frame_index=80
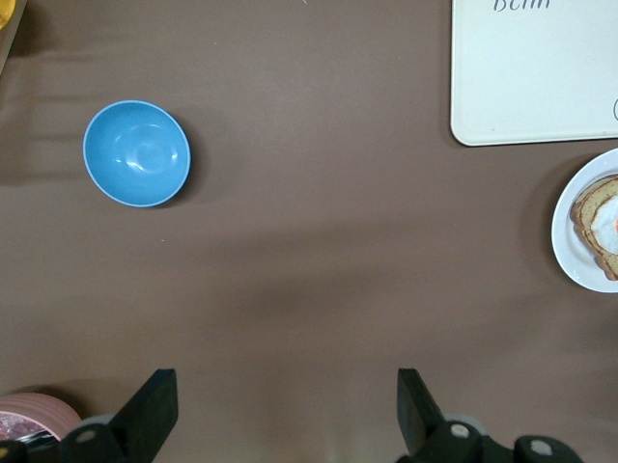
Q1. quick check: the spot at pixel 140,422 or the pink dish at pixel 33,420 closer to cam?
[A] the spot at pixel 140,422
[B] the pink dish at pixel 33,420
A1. A

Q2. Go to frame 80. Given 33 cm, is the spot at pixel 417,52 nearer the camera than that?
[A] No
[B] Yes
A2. A

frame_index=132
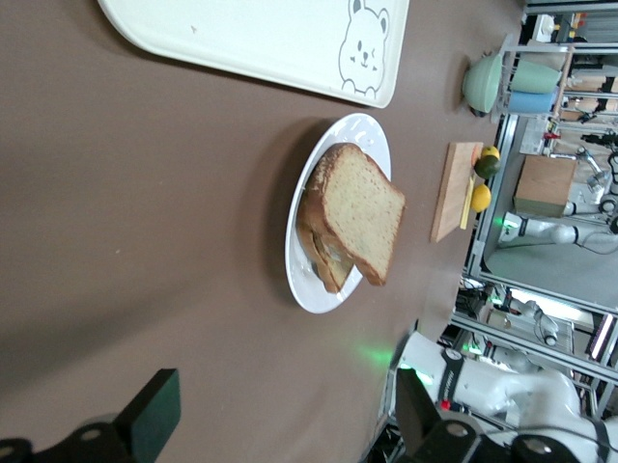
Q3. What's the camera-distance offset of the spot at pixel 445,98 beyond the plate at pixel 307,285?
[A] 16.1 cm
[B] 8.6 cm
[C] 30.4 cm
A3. C

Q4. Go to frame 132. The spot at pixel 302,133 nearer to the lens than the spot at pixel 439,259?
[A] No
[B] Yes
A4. B

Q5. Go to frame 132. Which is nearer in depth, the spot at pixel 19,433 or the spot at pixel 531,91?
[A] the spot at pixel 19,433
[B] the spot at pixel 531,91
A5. A

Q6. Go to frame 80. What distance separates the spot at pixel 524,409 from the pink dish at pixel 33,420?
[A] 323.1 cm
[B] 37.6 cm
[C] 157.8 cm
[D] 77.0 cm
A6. D

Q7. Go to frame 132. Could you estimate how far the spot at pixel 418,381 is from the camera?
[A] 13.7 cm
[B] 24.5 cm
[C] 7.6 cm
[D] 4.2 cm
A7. A

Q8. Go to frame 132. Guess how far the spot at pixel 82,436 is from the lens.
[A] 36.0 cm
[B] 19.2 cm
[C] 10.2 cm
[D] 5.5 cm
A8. C

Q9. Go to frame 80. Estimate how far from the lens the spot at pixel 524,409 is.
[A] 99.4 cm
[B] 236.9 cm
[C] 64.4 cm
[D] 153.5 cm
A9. C

